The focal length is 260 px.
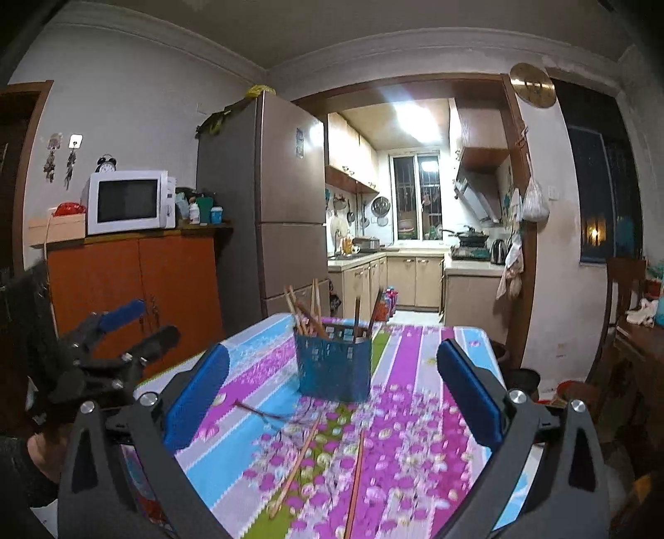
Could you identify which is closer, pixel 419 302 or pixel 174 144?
pixel 174 144

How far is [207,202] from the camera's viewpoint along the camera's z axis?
42.43 inches

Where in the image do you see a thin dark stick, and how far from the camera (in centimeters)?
(250, 408), 42.0 centimeters

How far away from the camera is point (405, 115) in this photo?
7.565ft

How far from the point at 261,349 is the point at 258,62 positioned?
217.4 cm

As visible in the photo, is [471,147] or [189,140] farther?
[471,147]

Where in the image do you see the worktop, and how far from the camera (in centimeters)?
[415, 414], 38.7 centimeters

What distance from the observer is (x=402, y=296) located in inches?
130.94

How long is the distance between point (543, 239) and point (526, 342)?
642 millimetres

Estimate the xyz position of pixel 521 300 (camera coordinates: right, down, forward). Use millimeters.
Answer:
(1198, 165, 1290)

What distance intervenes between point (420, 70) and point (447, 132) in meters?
1.668

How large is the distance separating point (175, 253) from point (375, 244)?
2662 millimetres

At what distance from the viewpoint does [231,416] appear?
389 mm

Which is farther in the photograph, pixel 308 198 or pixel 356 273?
pixel 356 273

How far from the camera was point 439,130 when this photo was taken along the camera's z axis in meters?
2.597

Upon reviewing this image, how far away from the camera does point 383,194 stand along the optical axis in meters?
3.642

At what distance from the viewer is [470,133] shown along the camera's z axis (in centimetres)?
142.3

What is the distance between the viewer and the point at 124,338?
2.341 feet

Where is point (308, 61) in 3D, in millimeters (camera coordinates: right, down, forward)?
(-205, -1728, 1515)
